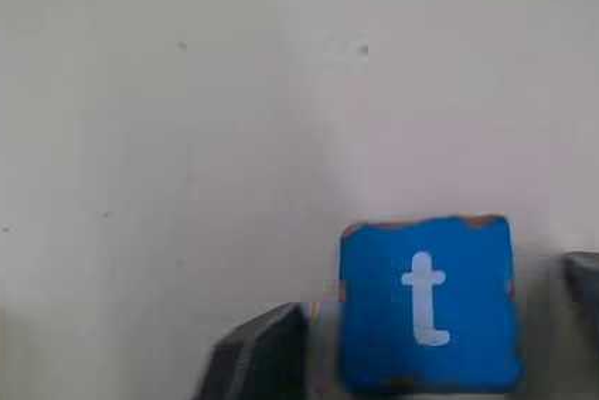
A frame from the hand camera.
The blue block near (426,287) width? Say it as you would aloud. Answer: three centimetres
